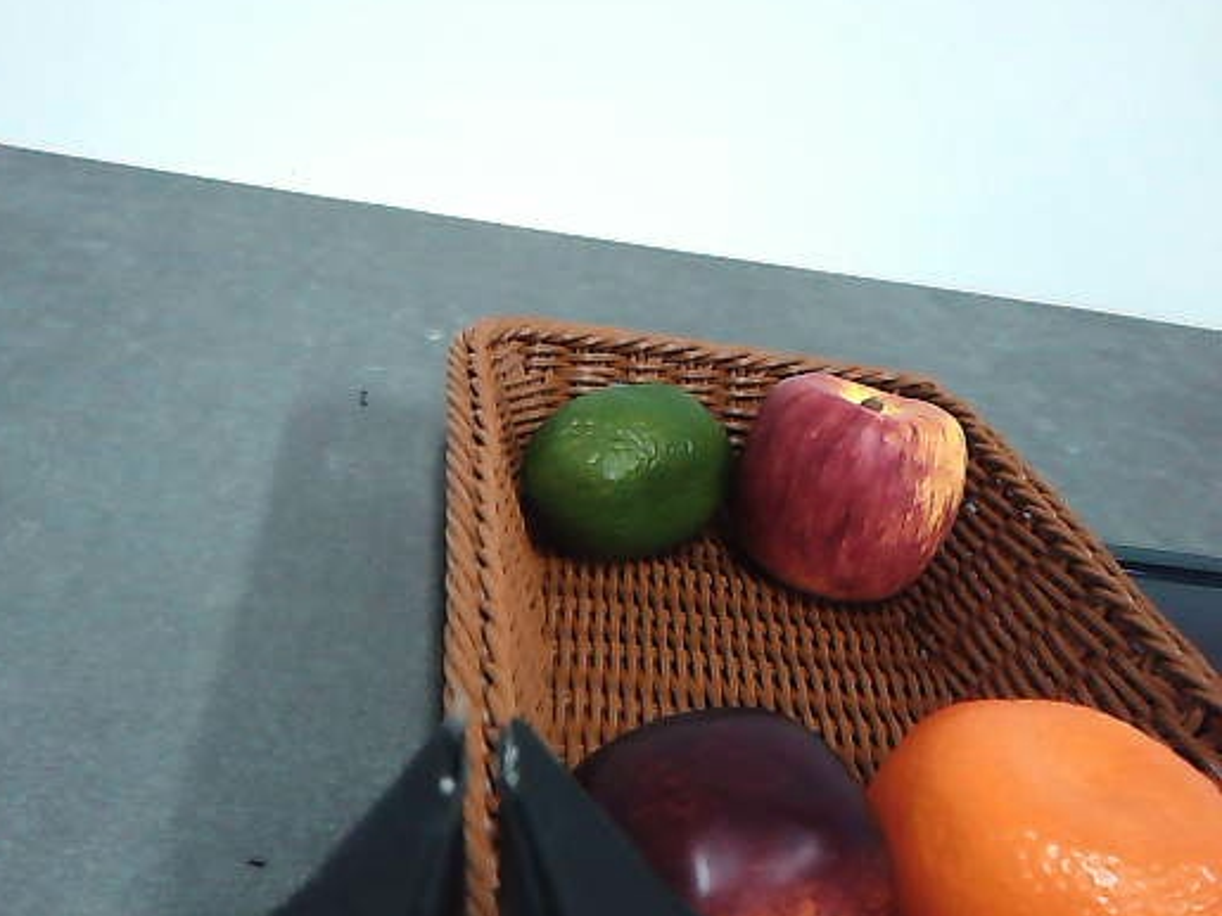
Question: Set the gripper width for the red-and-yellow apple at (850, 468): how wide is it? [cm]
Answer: Around 6.9 cm, I'd say.

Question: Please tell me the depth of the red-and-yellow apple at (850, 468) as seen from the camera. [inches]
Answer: 13.2 in or so.

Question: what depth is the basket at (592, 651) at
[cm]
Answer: Close to 32.9 cm.

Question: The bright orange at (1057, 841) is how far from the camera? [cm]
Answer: Maybe 21.1 cm.

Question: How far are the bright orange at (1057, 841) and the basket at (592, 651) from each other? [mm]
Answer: Somewhere around 144 mm.

